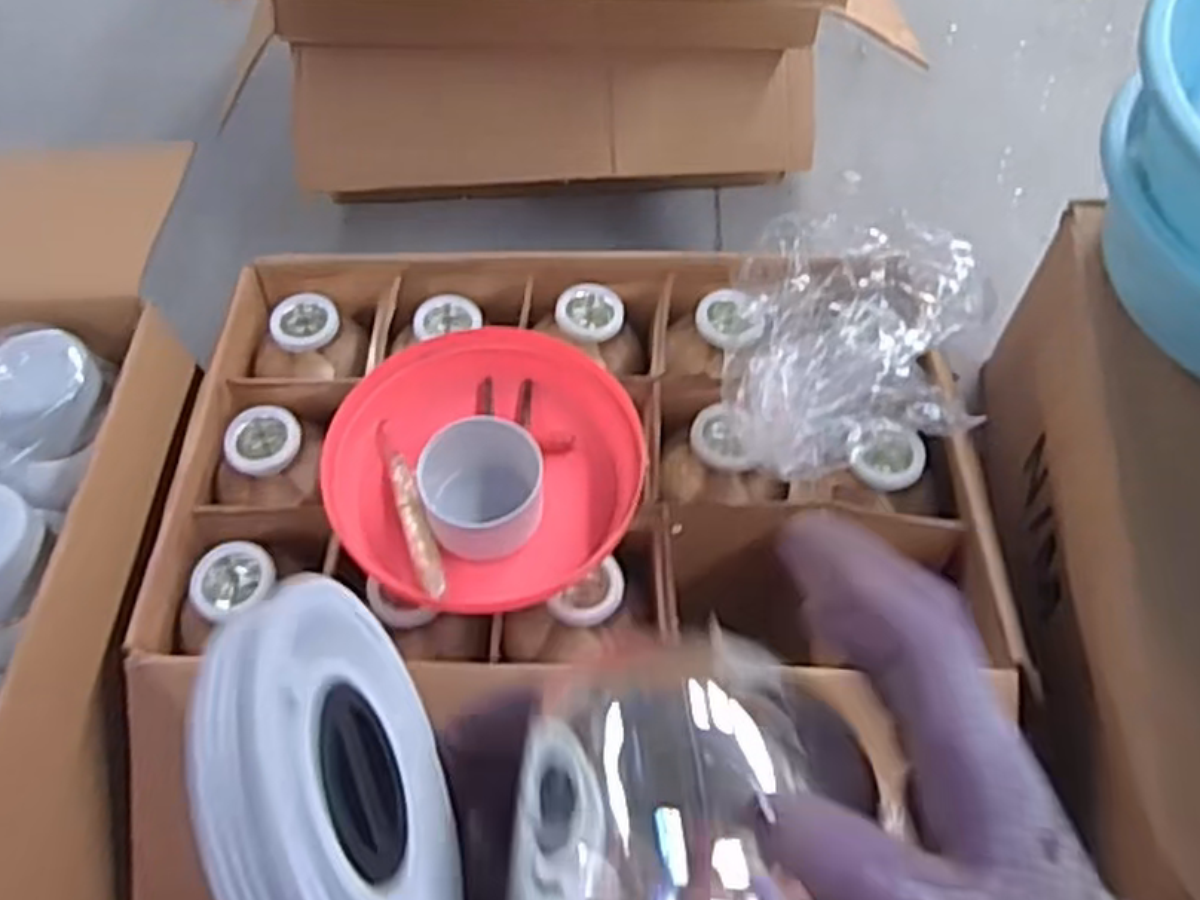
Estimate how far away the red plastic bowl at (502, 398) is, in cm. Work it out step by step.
Edge pixels: (320, 470), (648, 470)
Actual size ~ 24.5 cm
Size in the image = 648 - 320 = 328 px
Focal length ~ 1010 px
Depth = focal length * actual size / size in the image = 1010 * 24.5 / 328 = 75.4 cm
